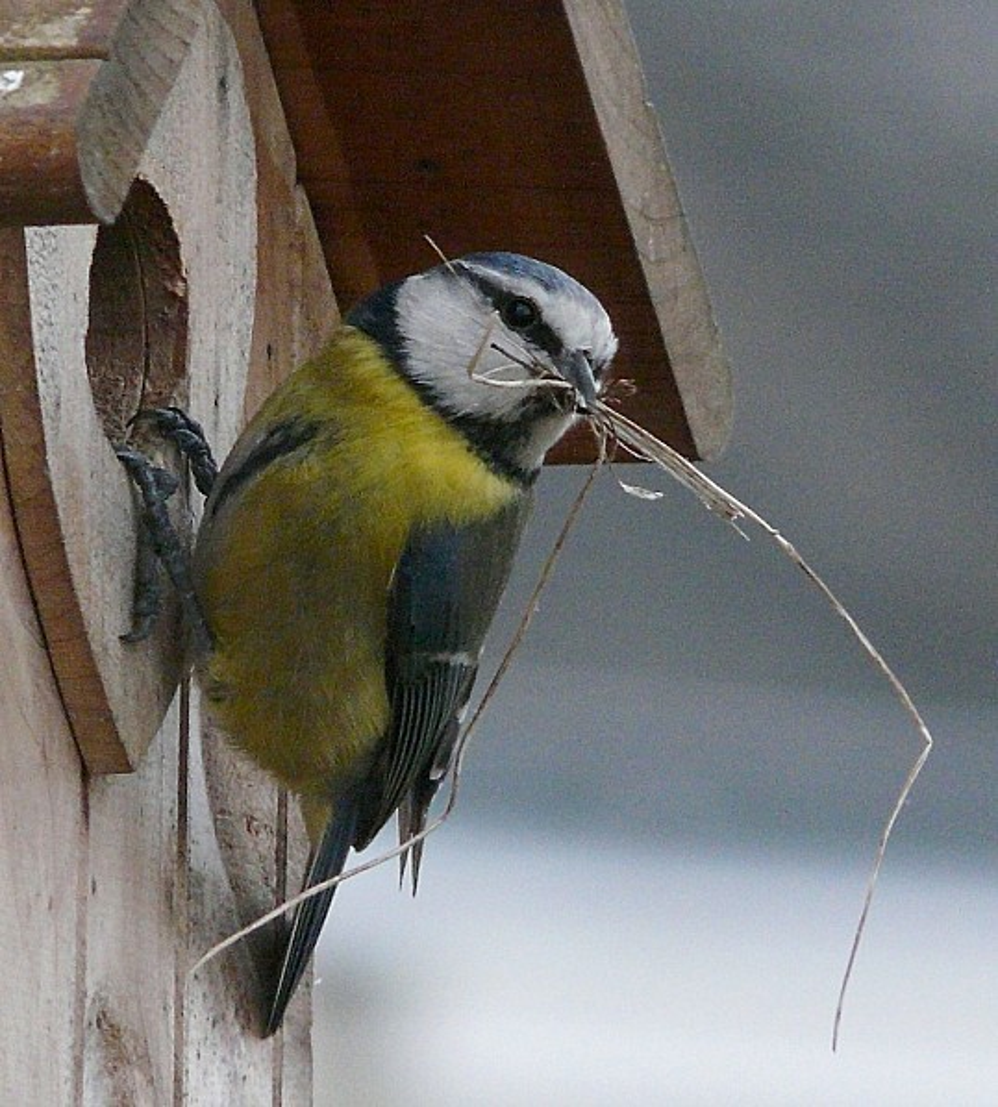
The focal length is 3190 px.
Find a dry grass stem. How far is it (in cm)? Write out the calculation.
Pixel: (791, 552)
Endpoints: (602, 402), (835, 1046)
Span in the image = sqrt((835 - 602)^2 + (1046 - 402)^2) = 685 px
Actual span ≈ 8.4 cm
Depth = focal length * actual span / span in the image = 3190 * 8.4 / 685 = 39.1 cm
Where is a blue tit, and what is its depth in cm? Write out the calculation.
Pixel: (382, 543)
Endpoints: (271, 1032), (493, 254)
Span in the image = sqrt((493 - 271)^2 + (1032 - 254)^2) = 809 px
Actual span ≈ 10.9 cm
Depth = focal length * actual span / span in the image = 3190 * 10.9 / 809 = 43.0 cm
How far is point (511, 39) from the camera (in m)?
0.44
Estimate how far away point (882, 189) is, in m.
0.56
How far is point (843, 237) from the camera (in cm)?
56.8
